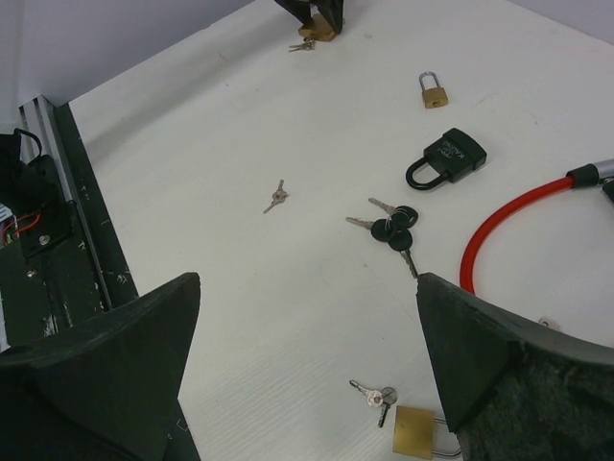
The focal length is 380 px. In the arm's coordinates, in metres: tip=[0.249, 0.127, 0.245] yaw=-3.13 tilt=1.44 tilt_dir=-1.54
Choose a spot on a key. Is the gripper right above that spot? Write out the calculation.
Key: at (389, 394)
Where the gripper would land: (361, 390)
Offset right in the image ≈ 0.024 m
Offset up in the image ≈ -0.004 m
Image right, in the arm's axes = (cos(yaw), sin(yaw)) = (cos(-3.13), sin(-3.13)) = (-1.000, -0.012)
Image up, in the arm's axes = (-sin(yaw), cos(yaw)) = (0.012, -1.000)
Move = offset right × image right + offset up × image up = 0.024 × (-1.000, -0.012) + (-0.004) × (0.012, -1.000) = (-0.024, 0.004) m
Goal = tip + move = (0.249, 0.127) + (-0.024, 0.004) = (0.225, 0.131) m
Distance to move = √((-0.024)² + 0.004²) = 0.024 m
Lined up (within 0.02 m)? 0.024 ≥ 0.02, so no
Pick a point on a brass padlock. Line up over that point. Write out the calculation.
Brass padlock: at (436, 98)
Where the gripper would land: (361, 390)
Offset right in the image ≈ 0.127 m
Offset up in the image ≈ 0.359 m
Image right, in the arm's axes = (cos(yaw), sin(yaw)) = (cos(-3.13), sin(-3.13)) = (-1.000, -0.012)
Image up, in the arm's axes = (-sin(yaw), cos(yaw)) = (0.012, -1.000)
Move = offset right × image right + offset up × image up = 0.127 × (-1.000, -0.012) + 0.359 × (0.012, -1.000) = (-0.123, -0.361) m
Goal = tip + move = (0.249, 0.127) + (-0.123, -0.361) = (0.126, -0.234) m
Distance to move = √((-0.123)² + (-0.361)²) = 0.381 m
Lined up before moving (within 0.02 m)? 0.381 ≥ 0.02, so no
